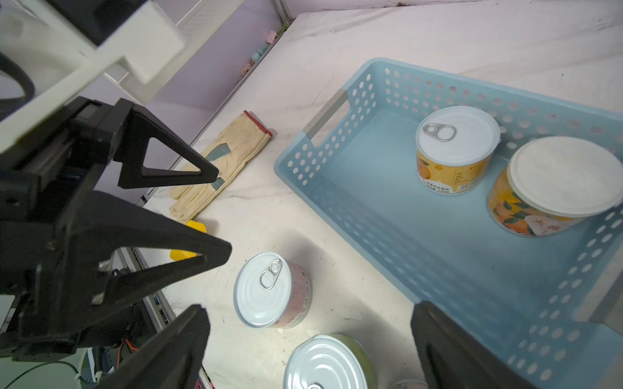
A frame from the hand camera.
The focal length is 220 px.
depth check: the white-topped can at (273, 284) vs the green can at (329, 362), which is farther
The white-topped can
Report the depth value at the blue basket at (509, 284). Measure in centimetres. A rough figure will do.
21 centimetres
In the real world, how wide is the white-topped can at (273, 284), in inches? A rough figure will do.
4 inches
